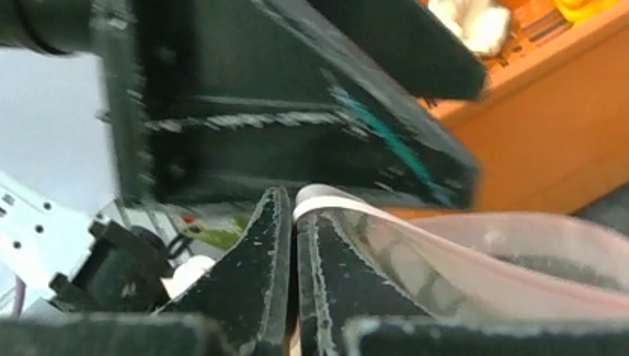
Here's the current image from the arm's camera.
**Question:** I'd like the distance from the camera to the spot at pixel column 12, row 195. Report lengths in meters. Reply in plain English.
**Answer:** The spot at pixel column 12, row 195 appears at a camera distance of 0.469 meters.

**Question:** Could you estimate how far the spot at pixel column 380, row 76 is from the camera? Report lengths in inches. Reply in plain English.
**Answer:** The camera is separated from the spot at pixel column 380, row 76 by 6.0 inches.

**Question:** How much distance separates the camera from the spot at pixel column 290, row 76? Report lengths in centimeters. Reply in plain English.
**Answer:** The spot at pixel column 290, row 76 is at a depth of 15.1 centimeters.

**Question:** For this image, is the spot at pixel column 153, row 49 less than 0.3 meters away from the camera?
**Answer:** yes

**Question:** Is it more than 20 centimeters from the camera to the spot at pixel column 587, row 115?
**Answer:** yes

